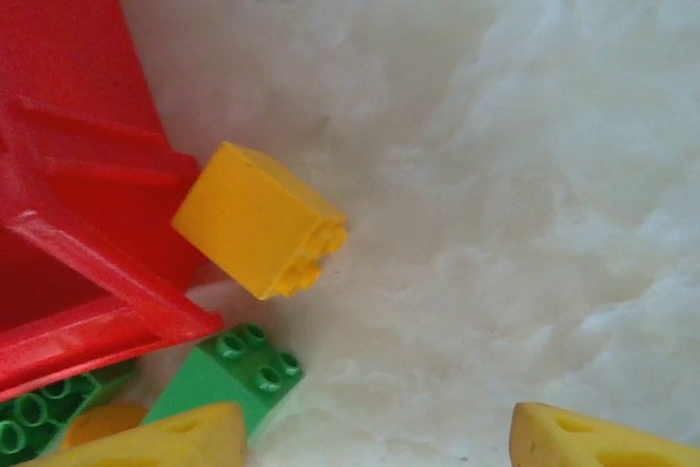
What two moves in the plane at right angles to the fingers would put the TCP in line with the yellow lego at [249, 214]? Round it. 4 centimetres left / 2 centimetres up
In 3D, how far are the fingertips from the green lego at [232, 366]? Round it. ~7 centimetres
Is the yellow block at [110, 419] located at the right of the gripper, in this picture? Nope
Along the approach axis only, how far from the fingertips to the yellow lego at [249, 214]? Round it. ~6 centimetres
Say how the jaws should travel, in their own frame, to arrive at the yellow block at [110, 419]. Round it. 10 centimetres left / 6 centimetres down / 6 centimetres forward
